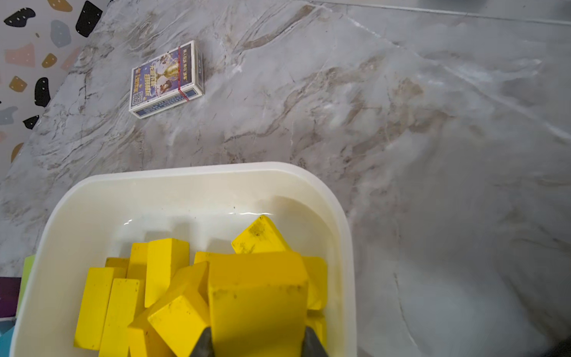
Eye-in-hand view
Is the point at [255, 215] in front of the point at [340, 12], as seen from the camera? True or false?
True
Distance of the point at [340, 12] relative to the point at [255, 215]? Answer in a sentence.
The estimated distance from the point at [340, 12] to the point at [255, 215] is 20.1 cm.
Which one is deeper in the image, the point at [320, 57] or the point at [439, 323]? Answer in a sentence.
Between the point at [320, 57] and the point at [439, 323], the one that lies farther from the camera is the point at [320, 57].
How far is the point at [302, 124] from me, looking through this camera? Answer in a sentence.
From the lens, the point at [302, 124] is about 23.5 cm away.
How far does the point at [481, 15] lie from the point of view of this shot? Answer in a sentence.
From the viewpoint of this photo, the point at [481, 15] is 23.4 cm away.
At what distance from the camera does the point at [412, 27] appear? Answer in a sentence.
The point at [412, 27] sits 24.2 cm from the camera.
